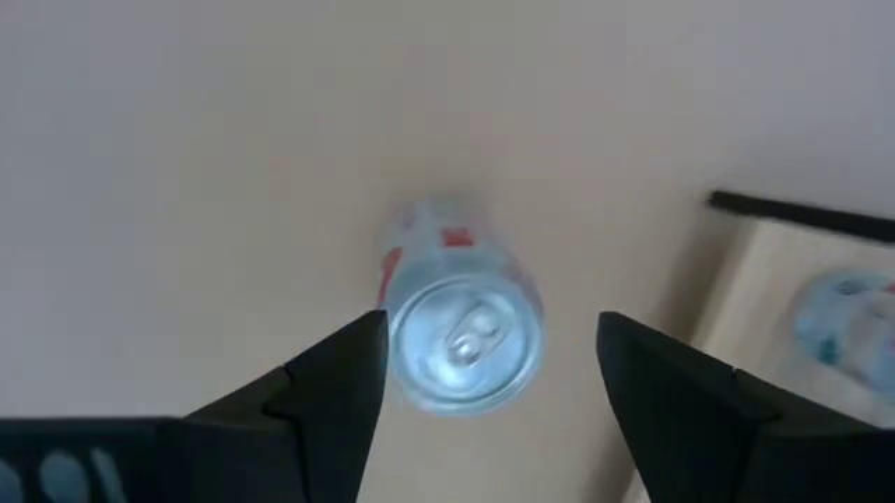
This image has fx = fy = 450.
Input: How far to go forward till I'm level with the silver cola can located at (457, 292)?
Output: about 4.0 centimetres
